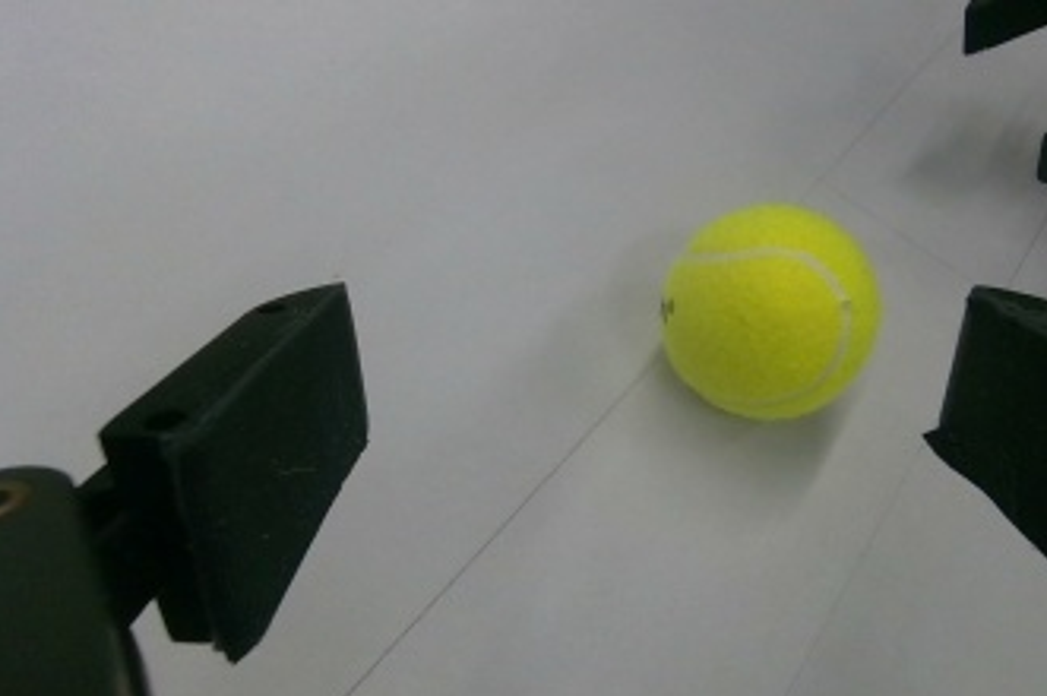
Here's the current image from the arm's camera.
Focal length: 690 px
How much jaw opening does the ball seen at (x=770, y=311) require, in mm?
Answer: 63 millimetres.
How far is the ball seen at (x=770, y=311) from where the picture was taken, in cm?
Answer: 18.7 centimetres.
